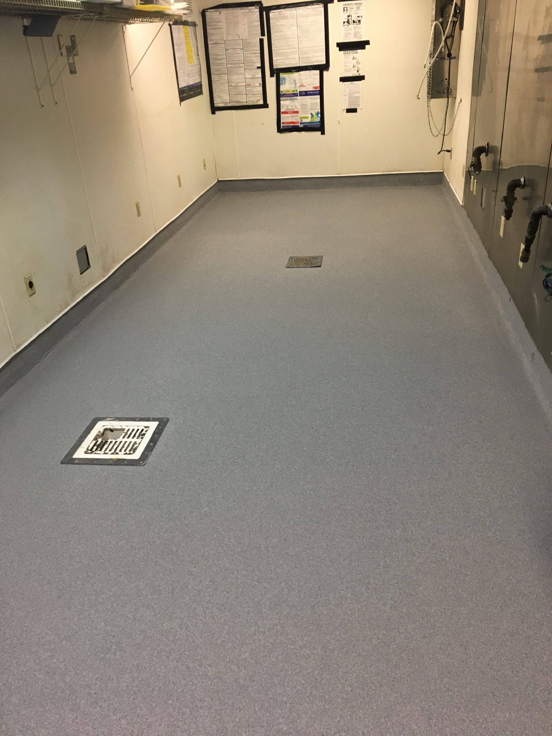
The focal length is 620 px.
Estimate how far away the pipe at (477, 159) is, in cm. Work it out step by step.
Opposite edges: (486, 142), (478, 174)
Physical size ≈ 24.1 cm
Apparent size = √((486 − 478)² + (174 − 142)²) = 33 px
Depth = focal length × physical size ÷ apparent size = 620 × 24.1 ÷ 33 = 452.8 cm
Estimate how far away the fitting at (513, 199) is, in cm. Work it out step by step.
Opposite edges: (523, 176), (504, 218)
Physical size ≈ 25.2 cm
Apparent size = √((523 − 504)² + (218 − 176)²) = 46 px
Depth = focal length × physical size ÷ apparent size = 620 × 25.2 ÷ 46 = 339.7 cm
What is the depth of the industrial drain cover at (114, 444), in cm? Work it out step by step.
Opposite edges: (60, 461), (168, 419)
Physical size ≈ 52.9 cm
Apparent size = √((168 − 60)² + (461 − 419)²) = 116 px
Depth = focal length × physical size ÷ apparent size = 620 × 52.9 ÷ 116 = 282.7 cm
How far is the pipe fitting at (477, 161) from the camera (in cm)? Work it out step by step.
Opposite edges: (486, 143), (478, 174)
Physical size ≈ 23.8 cm
Apparent size = √((486 − 478)² + (174 − 143)²) = 32 px
Depth = focal length × physical size ÷ apparent size = 620 × 23.8 ÷ 32 = 461.1 cm
